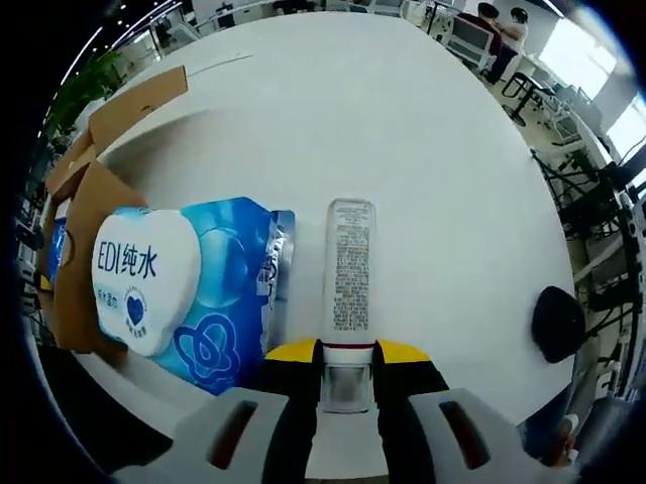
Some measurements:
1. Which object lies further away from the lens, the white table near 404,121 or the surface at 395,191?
That would be the white table near 404,121.
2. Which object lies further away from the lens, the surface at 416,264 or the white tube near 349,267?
That would be the surface at 416,264.
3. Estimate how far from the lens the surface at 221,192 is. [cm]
The camera is 15.7 cm from the surface at 221,192.
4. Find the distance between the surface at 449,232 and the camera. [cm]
Maybe 15.2 cm.
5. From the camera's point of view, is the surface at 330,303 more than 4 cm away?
Yes.
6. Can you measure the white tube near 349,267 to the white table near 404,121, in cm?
About 17.9 cm.
